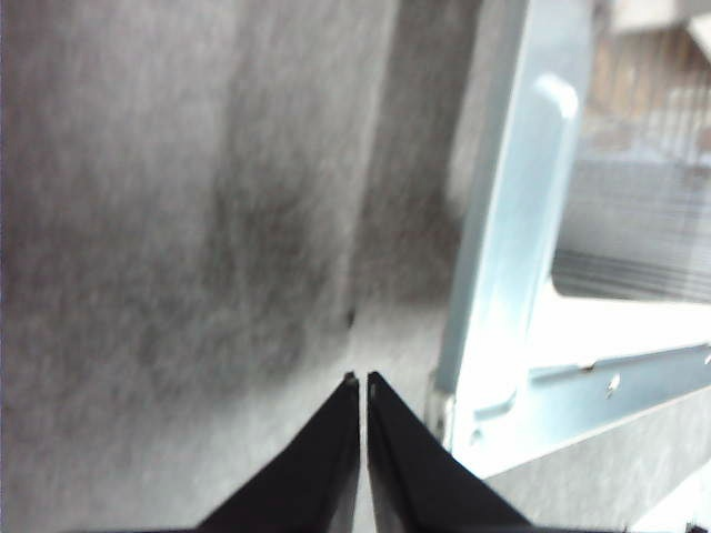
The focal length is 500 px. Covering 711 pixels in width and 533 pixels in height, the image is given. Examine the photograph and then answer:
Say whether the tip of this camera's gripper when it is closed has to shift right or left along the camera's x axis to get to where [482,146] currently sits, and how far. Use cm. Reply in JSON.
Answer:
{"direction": "right", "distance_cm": 2.4}

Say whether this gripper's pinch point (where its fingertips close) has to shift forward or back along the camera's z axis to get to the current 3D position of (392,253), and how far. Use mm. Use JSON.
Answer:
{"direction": "forward", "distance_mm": 26}

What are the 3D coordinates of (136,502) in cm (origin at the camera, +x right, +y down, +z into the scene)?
(-4.9, 5.1, 11.0)

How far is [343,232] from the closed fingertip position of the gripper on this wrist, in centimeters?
4.1

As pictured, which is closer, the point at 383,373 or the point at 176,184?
the point at 176,184

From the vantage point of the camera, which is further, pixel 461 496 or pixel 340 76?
pixel 340 76

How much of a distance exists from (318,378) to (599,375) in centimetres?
8.8

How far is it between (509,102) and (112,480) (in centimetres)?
11.3

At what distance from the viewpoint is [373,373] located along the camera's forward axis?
11.8 cm

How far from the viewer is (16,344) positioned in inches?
3.54

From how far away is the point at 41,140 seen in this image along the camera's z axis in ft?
0.285

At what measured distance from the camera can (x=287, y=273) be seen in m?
0.126

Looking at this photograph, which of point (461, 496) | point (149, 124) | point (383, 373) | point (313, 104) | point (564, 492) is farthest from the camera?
point (564, 492)

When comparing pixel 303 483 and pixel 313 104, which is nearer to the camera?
pixel 303 483

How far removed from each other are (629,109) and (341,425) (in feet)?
0.721

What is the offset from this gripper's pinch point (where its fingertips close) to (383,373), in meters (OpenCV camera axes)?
(0.005, 0.003, 0.033)

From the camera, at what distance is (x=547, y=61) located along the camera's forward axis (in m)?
0.108

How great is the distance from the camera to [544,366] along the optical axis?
0.135m

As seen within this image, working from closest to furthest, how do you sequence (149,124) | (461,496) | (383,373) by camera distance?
(461,496), (149,124), (383,373)

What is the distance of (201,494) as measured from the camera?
12.1 cm

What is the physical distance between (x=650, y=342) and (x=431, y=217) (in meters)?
0.102

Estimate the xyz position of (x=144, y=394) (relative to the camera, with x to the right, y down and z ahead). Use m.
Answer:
(-0.046, 0.027, 0.107)

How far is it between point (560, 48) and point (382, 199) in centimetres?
5.7

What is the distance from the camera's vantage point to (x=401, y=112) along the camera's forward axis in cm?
14.1

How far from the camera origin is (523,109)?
105mm

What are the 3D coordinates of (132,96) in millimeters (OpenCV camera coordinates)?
(-43, -32, 95)
